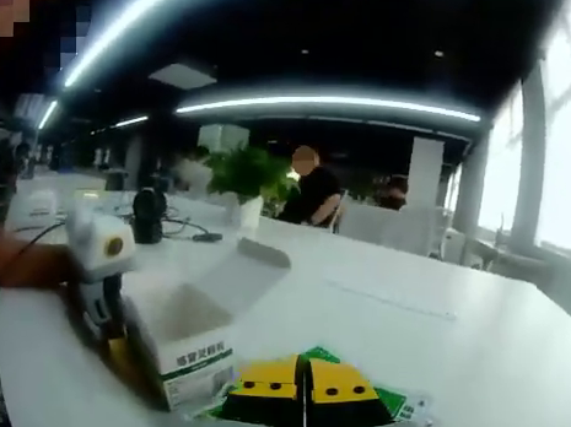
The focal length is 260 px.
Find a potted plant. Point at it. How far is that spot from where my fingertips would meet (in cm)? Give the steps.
Where the fingertips would meet: at (335, 338), depth ≈ 12.8 cm
Potted plant: at (247, 174), depth ≈ 86.8 cm
Ahead = object depth - fingertip depth = 86.8 - 12.8 = 74.0 cm
Right of the fingertips ≈ -24.0 cm
Down from the fingertips ≈ -25.5 cm
Total distance = sqrt(ahead^2 + right^2 + down^2) = sqrt(74.0^2 + (-24.0)^2 + (-25.5)^2) = 81.9 cm
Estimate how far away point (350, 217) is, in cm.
124.6
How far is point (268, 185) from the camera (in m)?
0.906
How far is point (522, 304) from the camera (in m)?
0.546
